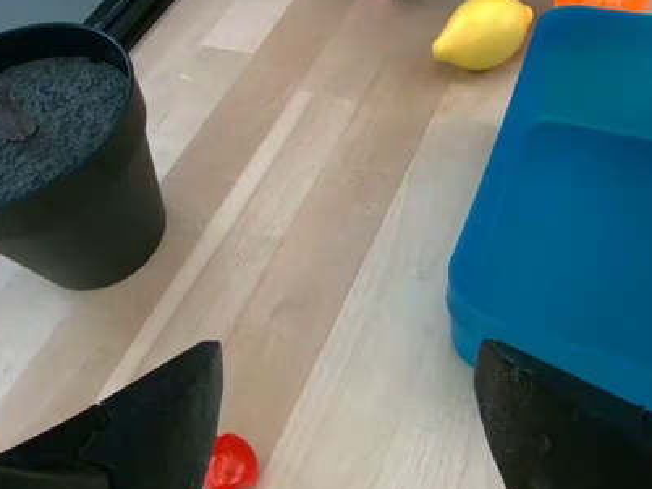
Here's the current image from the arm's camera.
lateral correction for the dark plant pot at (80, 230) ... left
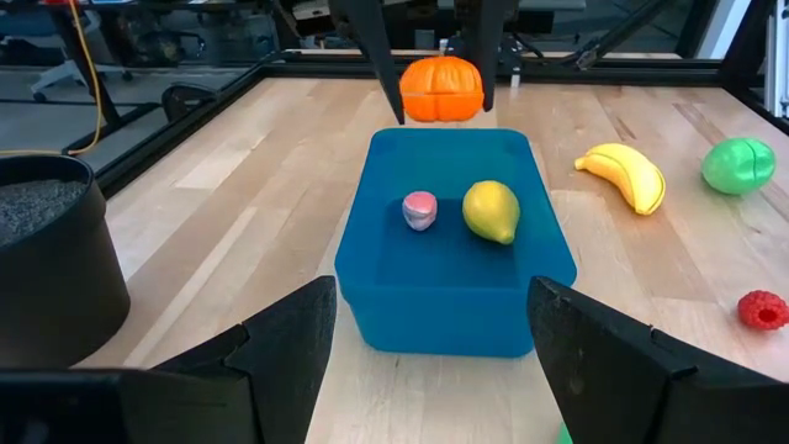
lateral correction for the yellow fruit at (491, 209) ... right
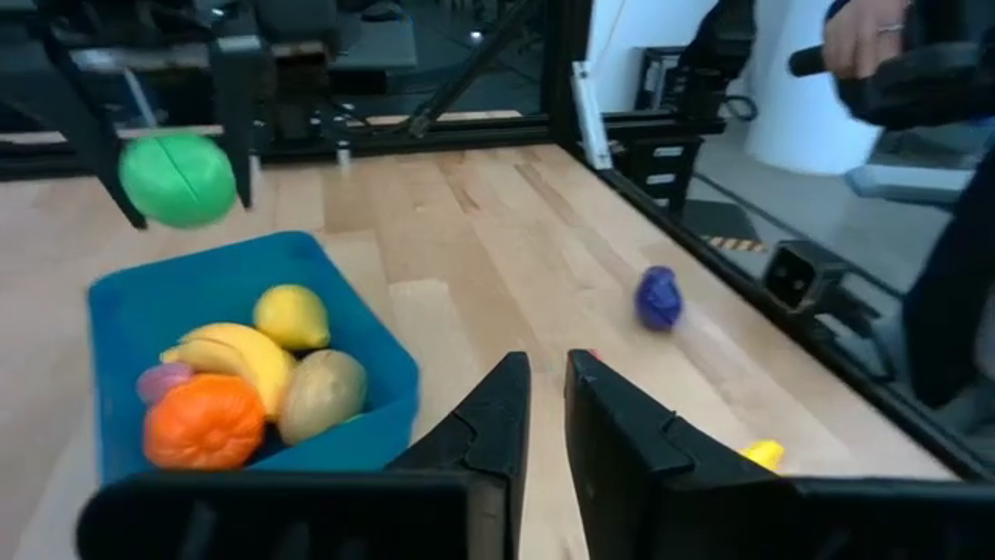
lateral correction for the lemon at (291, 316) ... left
